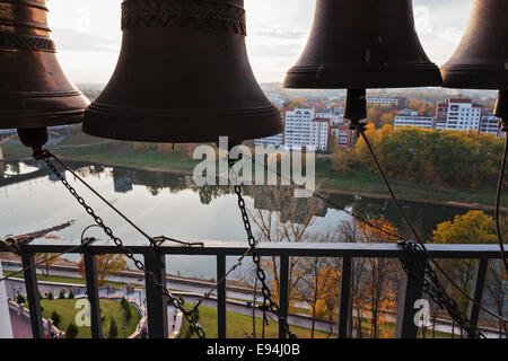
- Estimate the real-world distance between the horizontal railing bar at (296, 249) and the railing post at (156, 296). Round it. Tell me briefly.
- It's about 0.8m.
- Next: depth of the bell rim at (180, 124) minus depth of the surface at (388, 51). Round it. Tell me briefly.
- Just about -0.3m.
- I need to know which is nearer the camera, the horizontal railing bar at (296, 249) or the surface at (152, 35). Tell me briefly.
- That's the surface at (152, 35).
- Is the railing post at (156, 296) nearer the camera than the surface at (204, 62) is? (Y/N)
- N
